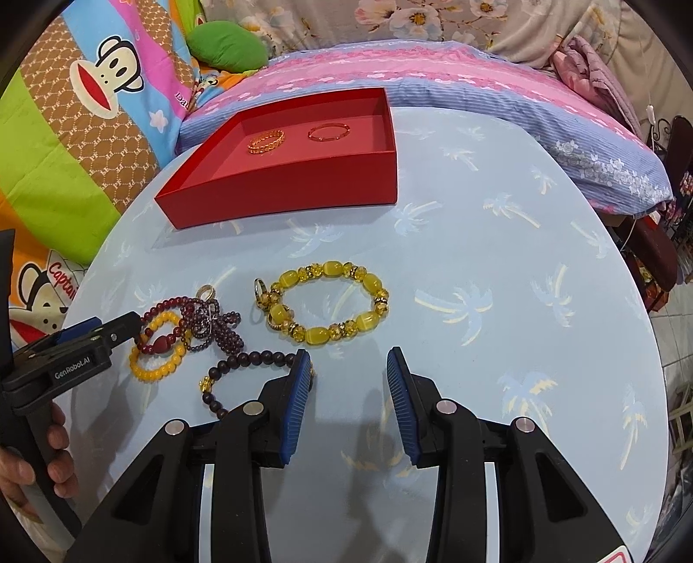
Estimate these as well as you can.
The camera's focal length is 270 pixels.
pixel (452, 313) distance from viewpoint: 6.2 in
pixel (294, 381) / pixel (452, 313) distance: 4.2 in
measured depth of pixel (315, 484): 4.5 in
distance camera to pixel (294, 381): 3.8 in
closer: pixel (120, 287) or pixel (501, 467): Pixel (501, 467)
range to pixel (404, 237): 7.7 in
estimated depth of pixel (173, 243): 9.6 in
